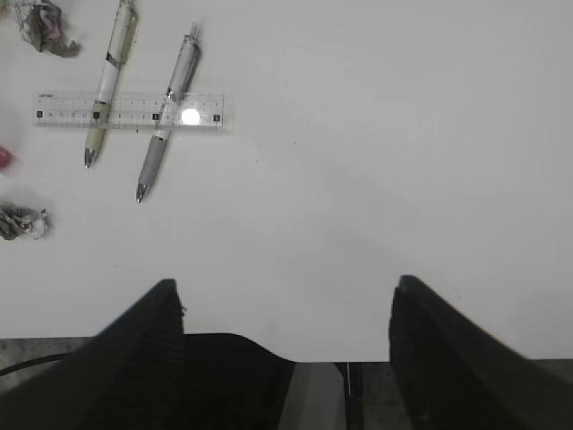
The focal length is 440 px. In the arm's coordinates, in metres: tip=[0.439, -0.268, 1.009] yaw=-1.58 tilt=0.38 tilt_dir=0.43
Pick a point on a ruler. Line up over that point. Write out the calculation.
Ruler: pixel (63, 109)
Going straight down, the gripper lands at: (327, 206)
Gap right in the image ~ -0.216 m
Gap up in the image ~ 0.078 m
Image right, in the arm's axes = (cos(yaw), sin(yaw)) = (cos(-1.58), sin(-1.58)) = (-0.009, -1.000)
Image up, in the arm's axes = (-sin(yaw), cos(yaw)) = (1.000, -0.009)
Move = gap right * image right + gap up * image up = -0.216 * (-0.009, -1.000) + 0.078 * (1.000, -0.009) = (0.080, 0.215) m
New position = tip + move = (0.439, -0.268) + (0.080, 0.215) = (0.519, -0.053) m
Distance to move = sqrt(0.080**2 + 0.215**2) = 0.229 m
Lined up before the move (within 0.02 m)? 0.229 >= 0.02, so no
